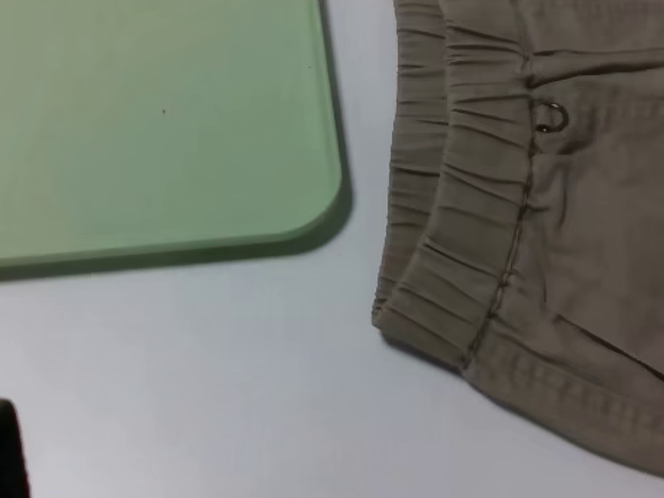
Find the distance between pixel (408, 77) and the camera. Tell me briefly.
Pixel (408, 77) sits about 43.5 centimetres away.
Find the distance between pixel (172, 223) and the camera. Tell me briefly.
Pixel (172, 223) sits about 40.5 centimetres away.
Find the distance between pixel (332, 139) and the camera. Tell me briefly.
Pixel (332, 139) sits about 42.7 centimetres away.
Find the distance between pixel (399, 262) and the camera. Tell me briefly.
Pixel (399, 262) sits about 38.5 centimetres away.
